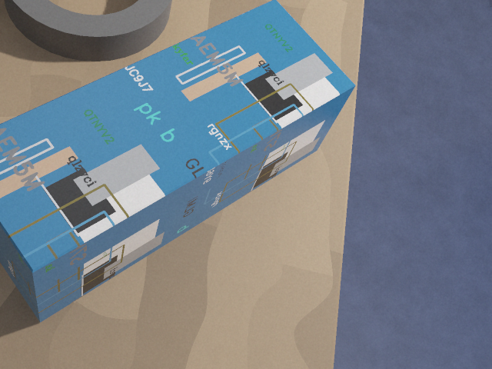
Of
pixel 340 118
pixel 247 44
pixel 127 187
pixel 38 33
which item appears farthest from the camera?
pixel 340 118

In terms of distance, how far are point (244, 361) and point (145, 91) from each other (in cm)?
15.2

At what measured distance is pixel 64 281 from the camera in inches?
12.39

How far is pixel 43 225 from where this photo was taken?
291 millimetres

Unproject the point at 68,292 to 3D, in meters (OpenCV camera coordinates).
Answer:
(-0.089, 0.054, 0.332)

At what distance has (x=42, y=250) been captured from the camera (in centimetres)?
28.5

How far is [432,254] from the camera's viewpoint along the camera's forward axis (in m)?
1.531

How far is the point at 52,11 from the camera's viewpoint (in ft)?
1.344

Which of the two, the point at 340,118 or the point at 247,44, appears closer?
the point at 247,44

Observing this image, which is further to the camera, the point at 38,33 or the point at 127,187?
the point at 38,33

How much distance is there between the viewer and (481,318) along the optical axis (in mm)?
1478

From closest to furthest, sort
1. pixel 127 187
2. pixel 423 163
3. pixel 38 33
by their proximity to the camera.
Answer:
pixel 127 187 → pixel 38 33 → pixel 423 163

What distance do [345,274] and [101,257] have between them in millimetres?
1180

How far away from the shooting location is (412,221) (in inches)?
61.56

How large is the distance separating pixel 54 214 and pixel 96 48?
15.9 centimetres

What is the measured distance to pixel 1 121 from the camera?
1.287 ft

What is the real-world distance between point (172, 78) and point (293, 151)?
0.298 feet

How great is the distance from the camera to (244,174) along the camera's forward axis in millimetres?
368

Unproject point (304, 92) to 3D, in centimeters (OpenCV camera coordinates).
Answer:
(3.2, -5.0, 36.0)

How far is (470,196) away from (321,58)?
53.85 inches

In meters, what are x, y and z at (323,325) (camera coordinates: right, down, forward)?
(0.044, 0.080, 0.375)

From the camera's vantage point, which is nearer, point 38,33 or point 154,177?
point 154,177

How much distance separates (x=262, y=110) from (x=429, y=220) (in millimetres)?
1306
